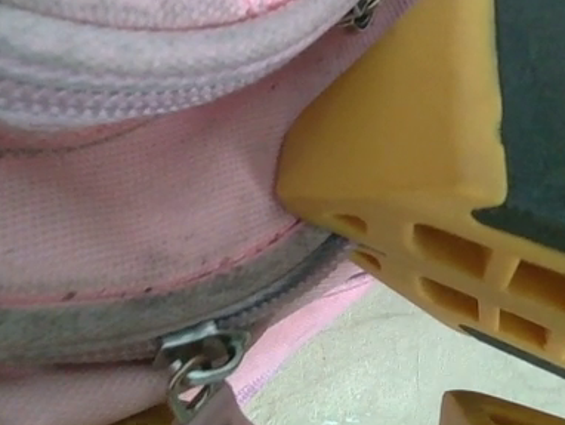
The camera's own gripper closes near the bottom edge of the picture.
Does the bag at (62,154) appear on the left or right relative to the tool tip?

left

